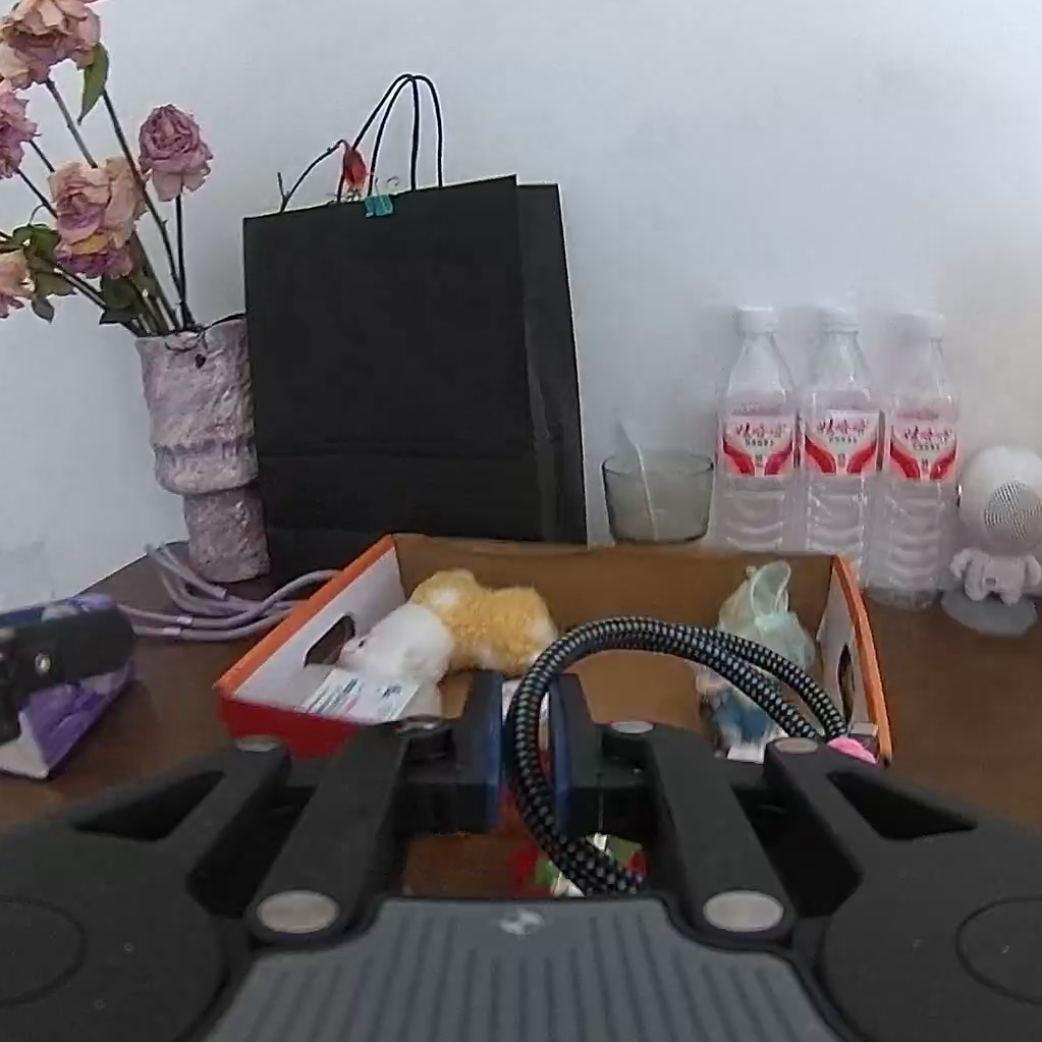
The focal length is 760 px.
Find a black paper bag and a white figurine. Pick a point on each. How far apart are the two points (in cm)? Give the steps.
Black paper bag: pixel (410, 338), depth ≈ 53.1 cm
White figurine: pixel (1005, 490), depth ≈ 45.9 cm
Difference in the image plane ≈ 43.5 cm
Depth difference = 53.1 - 45.9 = 7.2 cm
Distance = √(difference in the image plane² + depth difference²) = √(43.5² + 7.2²) = 44.1 cm
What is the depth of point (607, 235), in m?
0.565
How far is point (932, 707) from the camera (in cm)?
41.3
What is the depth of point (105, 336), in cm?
76.9
